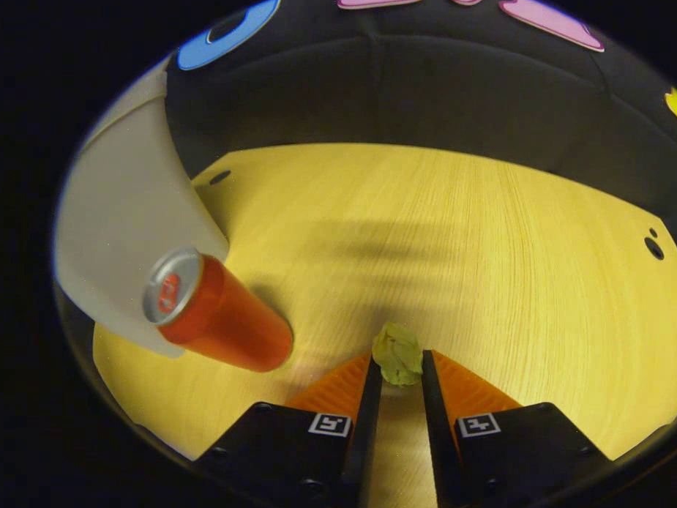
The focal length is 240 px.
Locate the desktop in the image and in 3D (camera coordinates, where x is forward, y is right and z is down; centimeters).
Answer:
(507, 273), at (17.0, 15.3, 1.9)

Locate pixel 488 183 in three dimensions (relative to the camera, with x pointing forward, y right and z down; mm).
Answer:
(254, 198, -115)

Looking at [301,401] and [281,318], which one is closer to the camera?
[301,401]

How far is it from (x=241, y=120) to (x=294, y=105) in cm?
13.8

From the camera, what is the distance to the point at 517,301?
149 mm

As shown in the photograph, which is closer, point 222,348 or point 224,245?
point 222,348

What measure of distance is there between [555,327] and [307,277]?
0.767 feet

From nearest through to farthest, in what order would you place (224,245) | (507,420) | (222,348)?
1. (507,420)
2. (222,348)
3. (224,245)

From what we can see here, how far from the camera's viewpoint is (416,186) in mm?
271

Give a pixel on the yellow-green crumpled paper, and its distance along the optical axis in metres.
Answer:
[397,353], 0.111 metres

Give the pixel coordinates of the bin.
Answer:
(123,236)

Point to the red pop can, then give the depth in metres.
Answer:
(214, 316), 0.101 metres

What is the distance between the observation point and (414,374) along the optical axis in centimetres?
10.6

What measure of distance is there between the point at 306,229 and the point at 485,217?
0.204 m

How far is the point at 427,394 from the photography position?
8.4 cm

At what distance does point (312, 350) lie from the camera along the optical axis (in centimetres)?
16.8

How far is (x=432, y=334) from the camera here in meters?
0.154

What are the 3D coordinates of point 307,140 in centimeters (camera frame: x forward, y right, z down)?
(41.8, -7.6, -25.9)

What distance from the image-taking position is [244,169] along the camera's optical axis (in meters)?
0.426

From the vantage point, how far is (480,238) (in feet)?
0.665

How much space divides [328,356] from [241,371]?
3.37 inches
